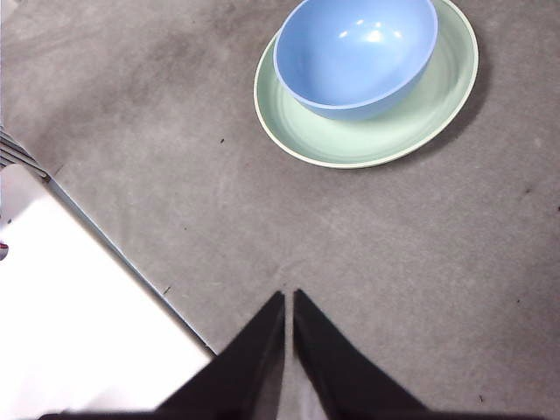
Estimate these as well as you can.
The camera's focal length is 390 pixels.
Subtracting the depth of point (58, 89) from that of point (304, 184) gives -156 mm.
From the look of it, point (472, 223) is 304 mm from the camera.
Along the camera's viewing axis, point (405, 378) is 281 mm out.
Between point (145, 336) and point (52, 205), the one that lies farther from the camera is point (52, 205).
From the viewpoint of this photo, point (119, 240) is 401 mm away.
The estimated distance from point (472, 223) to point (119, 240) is 327 mm.
